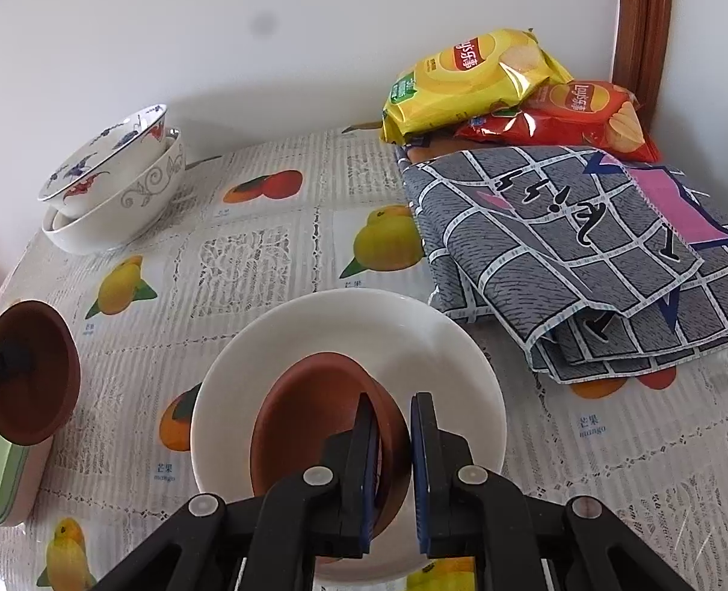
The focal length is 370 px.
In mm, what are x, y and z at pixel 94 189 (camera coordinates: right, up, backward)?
(-261, 103, -276)

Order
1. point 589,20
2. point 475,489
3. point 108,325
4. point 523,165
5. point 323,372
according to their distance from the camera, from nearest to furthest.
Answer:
point 475,489 → point 323,372 → point 523,165 → point 108,325 → point 589,20

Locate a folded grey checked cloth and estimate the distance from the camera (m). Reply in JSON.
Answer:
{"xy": [598, 249], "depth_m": 0.204}

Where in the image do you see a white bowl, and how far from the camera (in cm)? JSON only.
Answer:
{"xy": [424, 333], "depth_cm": 15.7}

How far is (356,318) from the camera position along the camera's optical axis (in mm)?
169

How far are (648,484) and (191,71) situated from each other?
1.906ft

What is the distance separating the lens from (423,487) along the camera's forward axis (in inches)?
2.85

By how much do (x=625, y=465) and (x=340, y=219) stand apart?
0.877 ft

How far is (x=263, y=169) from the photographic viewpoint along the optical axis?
1.269ft

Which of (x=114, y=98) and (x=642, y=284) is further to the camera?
(x=114, y=98)

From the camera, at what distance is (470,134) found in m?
0.337

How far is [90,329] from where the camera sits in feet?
0.889

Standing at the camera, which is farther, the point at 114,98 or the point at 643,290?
the point at 114,98

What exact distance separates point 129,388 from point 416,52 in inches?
18.09

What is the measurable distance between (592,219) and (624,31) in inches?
15.37

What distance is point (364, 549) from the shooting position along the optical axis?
6.1cm

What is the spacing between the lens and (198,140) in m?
0.438

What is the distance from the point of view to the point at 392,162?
0.356 meters

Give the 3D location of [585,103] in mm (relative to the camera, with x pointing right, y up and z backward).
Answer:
(211, 192, -280)
